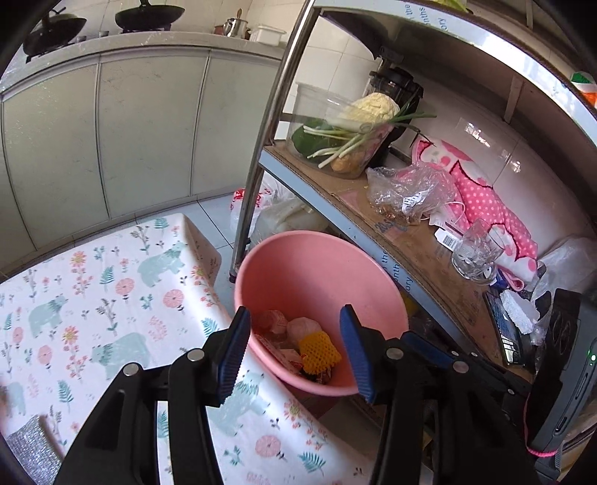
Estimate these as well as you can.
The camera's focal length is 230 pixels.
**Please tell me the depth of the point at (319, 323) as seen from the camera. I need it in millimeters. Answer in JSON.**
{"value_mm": 435}

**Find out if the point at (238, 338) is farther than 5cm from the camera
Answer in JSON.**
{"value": true}

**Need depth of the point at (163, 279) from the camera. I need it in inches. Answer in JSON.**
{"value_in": 8.6}

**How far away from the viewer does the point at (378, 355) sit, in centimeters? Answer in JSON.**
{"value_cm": 7.7}

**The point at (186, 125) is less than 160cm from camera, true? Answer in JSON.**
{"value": true}

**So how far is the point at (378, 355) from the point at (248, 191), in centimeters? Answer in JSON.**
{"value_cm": 54.8}

